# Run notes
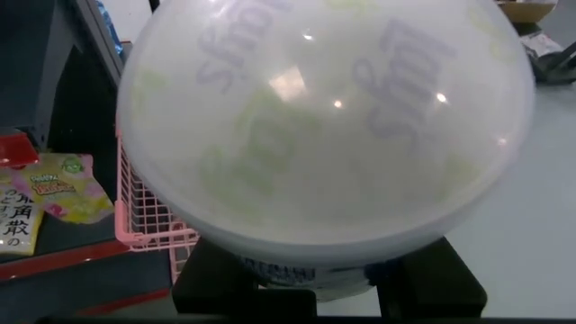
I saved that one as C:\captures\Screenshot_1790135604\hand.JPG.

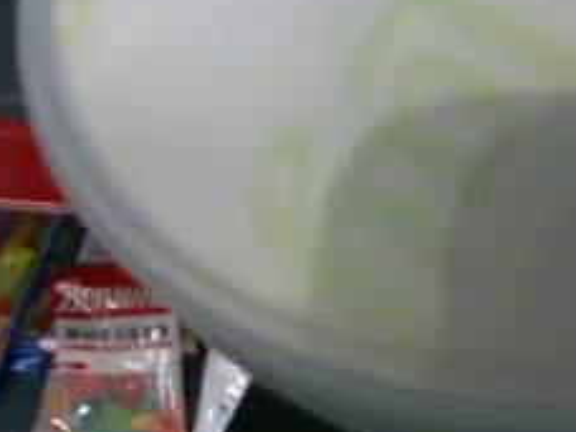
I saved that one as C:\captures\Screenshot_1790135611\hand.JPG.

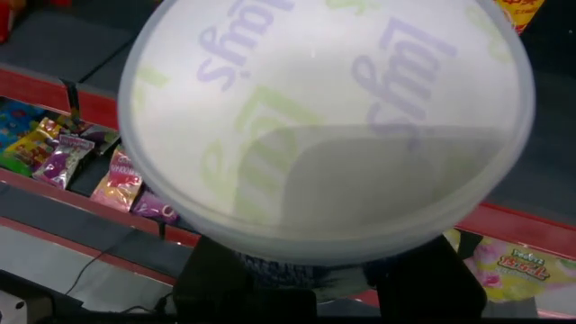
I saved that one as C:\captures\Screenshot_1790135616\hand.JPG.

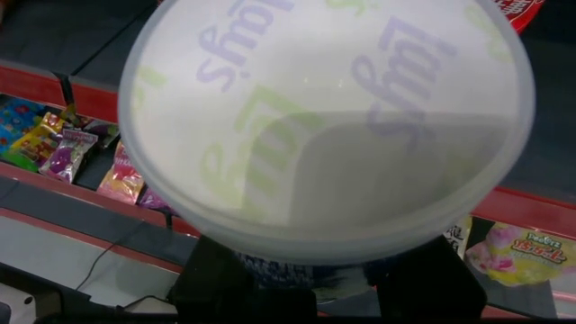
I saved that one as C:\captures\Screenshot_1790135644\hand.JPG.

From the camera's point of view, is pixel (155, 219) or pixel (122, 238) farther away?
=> Pixel (122, 238)
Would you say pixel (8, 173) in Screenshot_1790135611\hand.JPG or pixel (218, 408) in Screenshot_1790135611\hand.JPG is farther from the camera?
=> Pixel (218, 408) in Screenshot_1790135611\hand.JPG
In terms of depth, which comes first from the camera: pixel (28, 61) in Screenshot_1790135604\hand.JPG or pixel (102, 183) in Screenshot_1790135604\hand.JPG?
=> Pixel (28, 61) in Screenshot_1790135604\hand.JPG
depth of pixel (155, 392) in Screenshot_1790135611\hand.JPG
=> 0.719 m
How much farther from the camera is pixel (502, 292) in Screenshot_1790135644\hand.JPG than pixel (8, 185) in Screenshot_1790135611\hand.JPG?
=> 0.249 m
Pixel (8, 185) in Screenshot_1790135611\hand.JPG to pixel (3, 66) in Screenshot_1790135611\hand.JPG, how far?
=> 0.052 m
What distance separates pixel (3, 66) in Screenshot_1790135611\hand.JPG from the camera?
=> 0.395 m
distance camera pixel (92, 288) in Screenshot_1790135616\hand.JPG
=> 0.981 m
